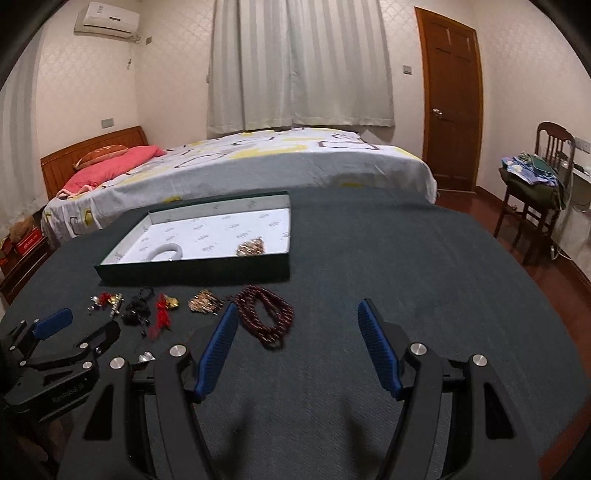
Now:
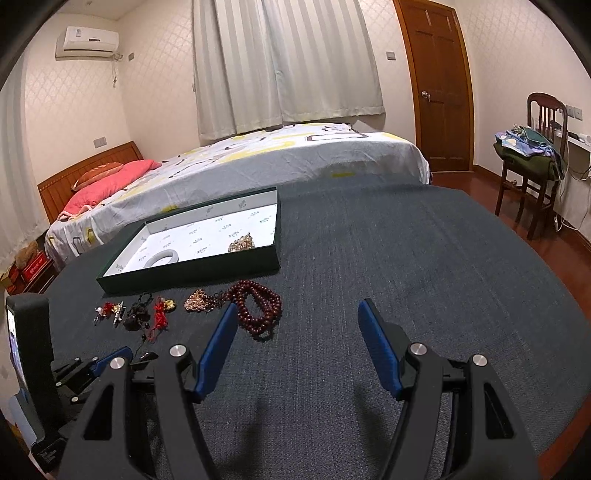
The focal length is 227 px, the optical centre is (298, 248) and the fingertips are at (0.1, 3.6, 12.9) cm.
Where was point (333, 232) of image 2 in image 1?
[344, 243]
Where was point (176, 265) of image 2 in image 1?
[182, 263]
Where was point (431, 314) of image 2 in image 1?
[437, 334]
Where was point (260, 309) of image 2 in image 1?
[270, 318]
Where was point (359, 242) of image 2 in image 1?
[370, 256]
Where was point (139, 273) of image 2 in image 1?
[140, 266]
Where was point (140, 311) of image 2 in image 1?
[140, 306]
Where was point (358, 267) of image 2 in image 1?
[368, 282]
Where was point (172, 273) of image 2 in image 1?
[176, 270]
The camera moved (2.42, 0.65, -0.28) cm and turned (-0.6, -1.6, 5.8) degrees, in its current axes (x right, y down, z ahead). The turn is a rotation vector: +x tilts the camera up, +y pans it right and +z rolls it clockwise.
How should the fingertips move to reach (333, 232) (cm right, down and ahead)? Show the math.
Match in image 1: (344, 243)
Lens distortion: small
With the camera's turn undone = (344, 243) rotated by (0.6, 1.6, -5.8) degrees = (350, 236)
Shift in x = 350 - 333 = 17 px
Pixels from centre = 350 - 298 = 52 px
Depth = (focal length * move right - pixels from centre * move ahead) / shift = (227 * 2.42 - 52 * (-0.28)) / 17 = (549.34 - (-14.56)) / 17 = 563.9 / 17 = 33.2 cm
Right of the camera = (x - centre x) * depth / focal length = (333 - 298) * 33.2 / 227 = 5.1 cm
Down from the camera = (y - centre y) * depth / focal length = (232 - 248) * 33.2 / 227 = -2.3 cm
From the fingertips = (right, down, depth) - fingertips = (5.1, -2.3, 33.2) - (0.1, 3.6, 12.9) = (5.0, -5.9, 20.3) cm
Is that point where the fingertips would close? no
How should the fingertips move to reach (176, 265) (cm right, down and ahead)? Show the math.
Match in image 1: (182, 263)
Lens distortion: too large to triangulate
Depth ≈ 26.1 cm
Right of the camera ≈ -15.7 cm
Down from the camera ≈ 2.2 cm
From the fingertips = (right, down, depth) - fingertips = (-15.7, 2.2, 26.1) - (0.1, 3.6, 12.9) = (-15.8, -1.4, 13.2) cm
Is that point where the fingertips would close? no
